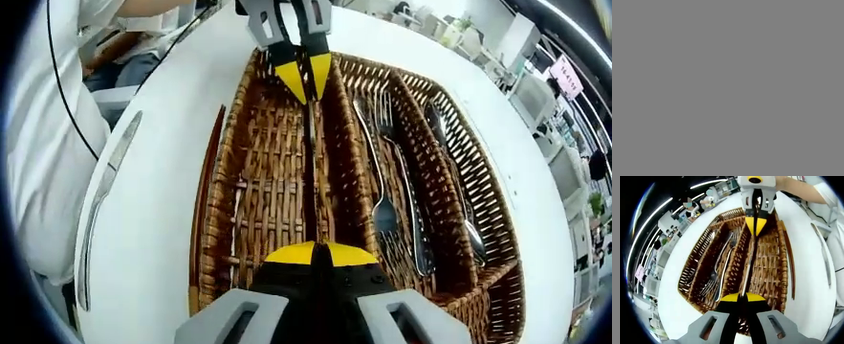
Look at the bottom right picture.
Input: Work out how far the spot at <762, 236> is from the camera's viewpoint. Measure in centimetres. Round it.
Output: 19 centimetres.
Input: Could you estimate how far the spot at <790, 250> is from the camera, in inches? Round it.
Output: Somewhere near 6 inches.
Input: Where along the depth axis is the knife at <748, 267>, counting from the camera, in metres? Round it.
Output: Depth: 0.15 metres.
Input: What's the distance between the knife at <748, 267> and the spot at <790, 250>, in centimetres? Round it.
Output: My estimate is 12 centimetres.
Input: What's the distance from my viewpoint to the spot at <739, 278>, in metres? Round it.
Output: 0.15 metres, roughly.
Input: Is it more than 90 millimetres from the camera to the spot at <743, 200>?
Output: Yes.
